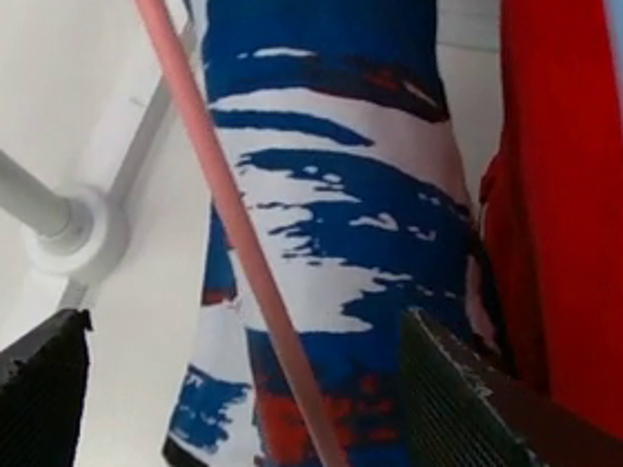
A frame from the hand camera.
closer to camera: the spot at column 107, row 247 or the spot at column 221, row 370? Answer: spot at column 221, row 370
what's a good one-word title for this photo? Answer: fabrics
Out of the spot at column 10, row 396 and the spot at column 394, row 174, which is closer in? Answer: spot at column 10, row 396
What's the range from the camera to the point at column 314, row 225 (centimeters)? Answer: 21.2
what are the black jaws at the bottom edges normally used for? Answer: gripping and picking things up
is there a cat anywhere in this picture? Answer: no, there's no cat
Not the pixel distance, the real one: how far is the point at column 314, row 225 from the spot at column 205, row 10 (centimeters)? Answer: 6.8
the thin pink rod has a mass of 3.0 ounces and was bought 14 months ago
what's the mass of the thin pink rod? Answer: 3.0 ounces
